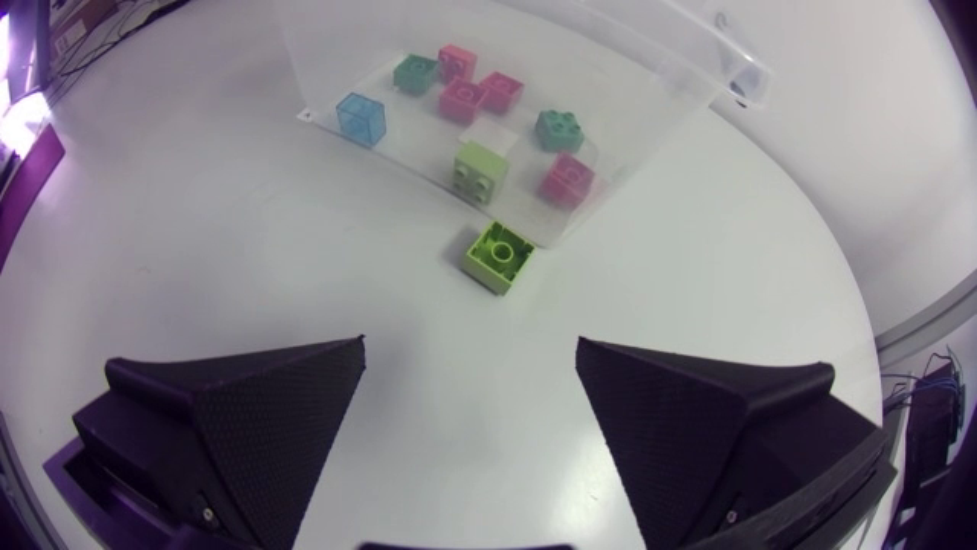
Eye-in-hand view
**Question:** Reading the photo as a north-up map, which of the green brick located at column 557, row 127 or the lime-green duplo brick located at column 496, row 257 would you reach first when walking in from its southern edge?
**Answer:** the lime-green duplo brick

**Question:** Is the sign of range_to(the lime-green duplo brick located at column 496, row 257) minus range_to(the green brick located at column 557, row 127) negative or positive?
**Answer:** positive

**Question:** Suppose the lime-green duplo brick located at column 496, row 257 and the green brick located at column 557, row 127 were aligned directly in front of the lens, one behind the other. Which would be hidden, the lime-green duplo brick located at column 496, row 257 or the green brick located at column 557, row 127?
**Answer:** the lime-green duplo brick

